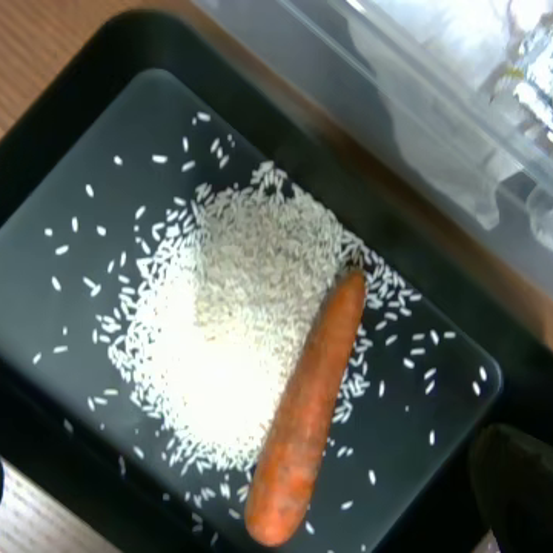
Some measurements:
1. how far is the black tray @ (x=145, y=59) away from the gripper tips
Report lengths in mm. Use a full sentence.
Right now, the black tray @ (x=145, y=59) is 201 mm from the gripper tips.
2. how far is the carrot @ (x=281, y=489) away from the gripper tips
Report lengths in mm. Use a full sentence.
Right now, the carrot @ (x=281, y=489) is 144 mm from the gripper tips.
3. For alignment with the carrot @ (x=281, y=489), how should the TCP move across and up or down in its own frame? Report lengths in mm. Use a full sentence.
The alignment correction needed for the carrot @ (x=281, y=489) in the end effector's frame is 23 mm right and 112 mm down.
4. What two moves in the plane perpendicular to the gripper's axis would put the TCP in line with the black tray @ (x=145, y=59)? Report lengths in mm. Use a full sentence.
The in-plane displacement from the gripper axis to the black tray @ (x=145, y=59) amounts to 41 mm left and 61 mm up.
